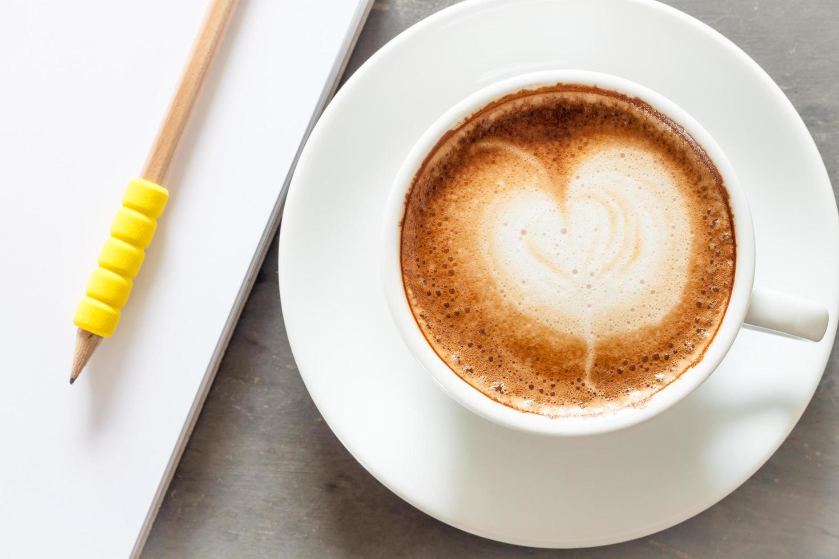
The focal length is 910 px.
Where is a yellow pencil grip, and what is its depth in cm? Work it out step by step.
Position in the image: (121, 257)
Edge pixels: (90, 331), (150, 182)
Size in the image = √((150 − 90)² + (331 − 182)²) = 161 px
True size ≈ 4.6 cm
Depth = focal length × true size / size in the image = 910 × 4.6 / 161 = 26.0 cm
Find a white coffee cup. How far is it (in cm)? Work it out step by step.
Position in the image: (680, 388)
Edge pixels: (384, 224), (827, 318)
Size in the image = √((827 − 384)² + (318 − 224)²) = 453 px
True size ≈ 11.5 cm
Depth = focal length × true size / size in the image = 910 × 11.5 / 453 = 23.1 cm
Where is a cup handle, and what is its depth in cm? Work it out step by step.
Position in the image: (787, 314)
Edge pixels: (749, 303), (826, 325)
Size in the image = √((826 − 749)² + (325 − 303)²) = 80 px
True size ≈ 2.0 cm
Depth = focal length × true size / size in the image = 910 × 2.0 / 80 = 22.8 cm
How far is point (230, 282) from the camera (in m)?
0.271
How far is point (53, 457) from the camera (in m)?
0.270
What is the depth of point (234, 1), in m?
0.264
